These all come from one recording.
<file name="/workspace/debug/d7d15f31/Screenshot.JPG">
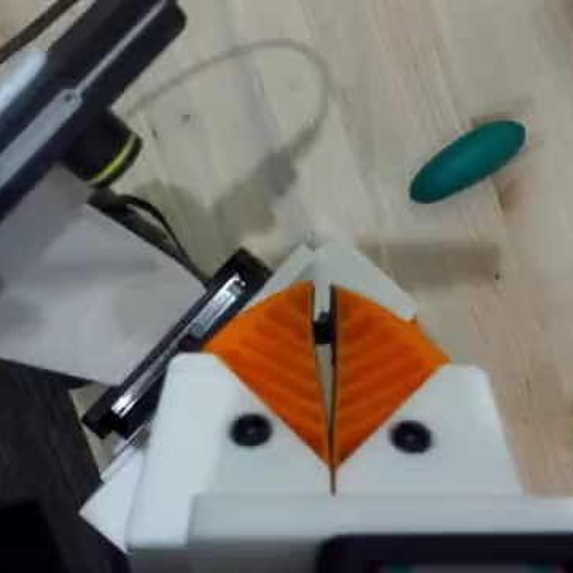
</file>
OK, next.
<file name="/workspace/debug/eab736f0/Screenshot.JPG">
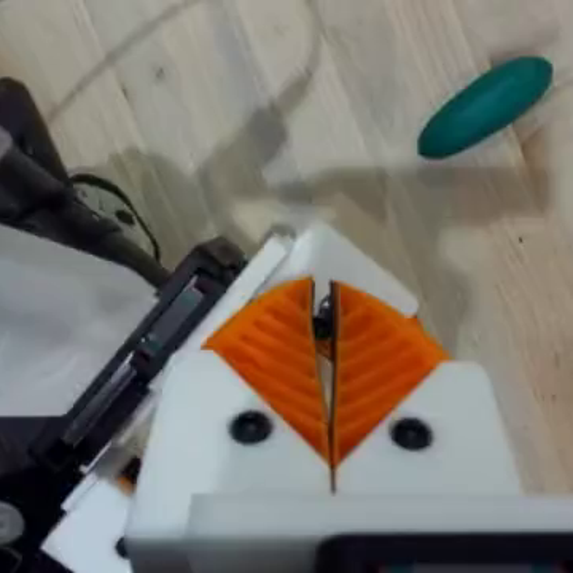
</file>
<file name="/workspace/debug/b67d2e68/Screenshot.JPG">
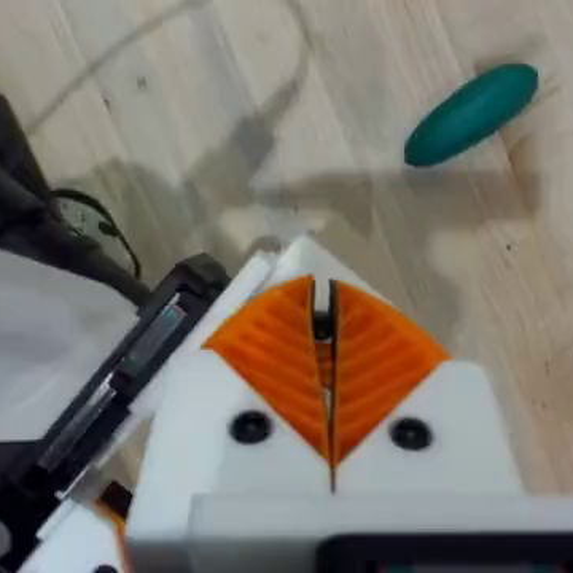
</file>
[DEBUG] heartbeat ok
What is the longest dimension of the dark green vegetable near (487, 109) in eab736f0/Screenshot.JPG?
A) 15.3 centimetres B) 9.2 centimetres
B
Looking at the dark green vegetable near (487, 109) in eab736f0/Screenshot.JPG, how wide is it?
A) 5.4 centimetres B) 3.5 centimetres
B
